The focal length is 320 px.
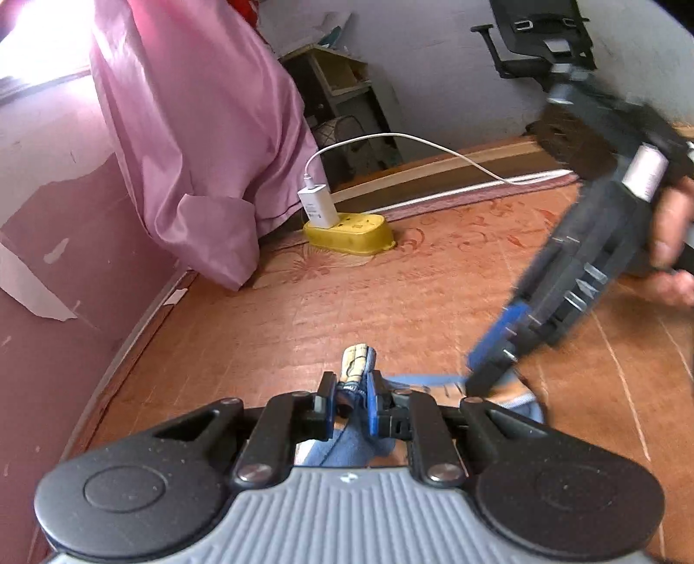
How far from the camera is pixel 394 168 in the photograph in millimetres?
526

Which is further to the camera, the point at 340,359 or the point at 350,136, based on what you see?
the point at 350,136

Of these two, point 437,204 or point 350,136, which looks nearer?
point 437,204

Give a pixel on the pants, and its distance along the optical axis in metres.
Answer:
(357,362), 0.163 metres

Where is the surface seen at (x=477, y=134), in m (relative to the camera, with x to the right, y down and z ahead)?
(0.709, -0.900, 1.511)

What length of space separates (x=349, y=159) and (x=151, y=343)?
49.6 centimetres

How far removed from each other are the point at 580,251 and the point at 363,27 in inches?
70.75

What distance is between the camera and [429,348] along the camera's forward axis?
0.848 ft

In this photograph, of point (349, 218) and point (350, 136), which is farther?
point (350, 136)

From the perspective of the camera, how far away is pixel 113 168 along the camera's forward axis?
48.0 cm

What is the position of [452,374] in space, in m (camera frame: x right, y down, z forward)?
(0.077, 0.058, 0.226)

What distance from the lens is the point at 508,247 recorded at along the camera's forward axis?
0.319 metres

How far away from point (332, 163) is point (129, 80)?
0.447 m

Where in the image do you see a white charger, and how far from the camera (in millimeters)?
(317, 206), 432 millimeters

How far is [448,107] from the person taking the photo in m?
1.461

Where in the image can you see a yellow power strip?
[349,232]

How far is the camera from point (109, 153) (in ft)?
1.544

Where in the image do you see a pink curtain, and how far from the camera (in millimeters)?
(195, 143), 475 millimeters

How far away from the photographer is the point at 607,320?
0.197 metres

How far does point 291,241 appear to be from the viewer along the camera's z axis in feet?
1.784

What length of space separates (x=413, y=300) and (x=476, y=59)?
1632 mm
